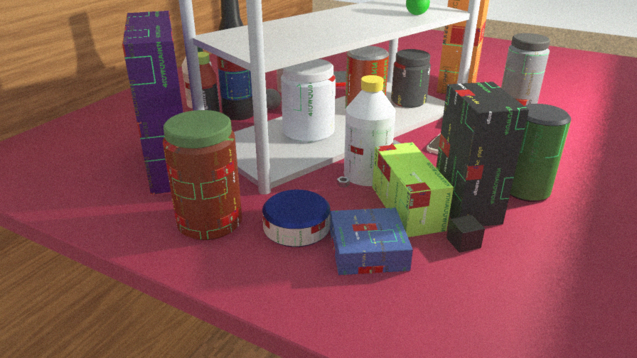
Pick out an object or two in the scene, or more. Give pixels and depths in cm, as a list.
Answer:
- block [465,233]: 61.4 cm
- box [370,241]: 59.5 cm
- ball [272,99]: 97.1 cm

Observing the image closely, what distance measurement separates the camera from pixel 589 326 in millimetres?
528

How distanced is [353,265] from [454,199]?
0.174m

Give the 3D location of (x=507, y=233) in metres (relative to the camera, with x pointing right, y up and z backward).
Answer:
(0.239, -0.069, -0.662)

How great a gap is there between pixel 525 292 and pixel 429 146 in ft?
1.093

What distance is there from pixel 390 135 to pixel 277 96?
315mm

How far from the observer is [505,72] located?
935mm

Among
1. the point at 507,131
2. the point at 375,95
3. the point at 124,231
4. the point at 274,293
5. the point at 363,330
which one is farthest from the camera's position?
the point at 375,95

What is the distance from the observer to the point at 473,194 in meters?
0.645

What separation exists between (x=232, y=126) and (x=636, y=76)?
902 millimetres

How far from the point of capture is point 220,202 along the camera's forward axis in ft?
2.037

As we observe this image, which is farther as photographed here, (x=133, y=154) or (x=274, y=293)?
(x=133, y=154)

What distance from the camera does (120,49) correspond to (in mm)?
1048

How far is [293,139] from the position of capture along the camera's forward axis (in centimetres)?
85.8

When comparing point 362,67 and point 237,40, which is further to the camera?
point 362,67

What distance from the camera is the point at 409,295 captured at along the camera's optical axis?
56.5cm

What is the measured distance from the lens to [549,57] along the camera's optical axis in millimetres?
1275

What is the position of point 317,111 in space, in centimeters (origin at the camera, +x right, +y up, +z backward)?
(-0.2, 10.6, -82.5)
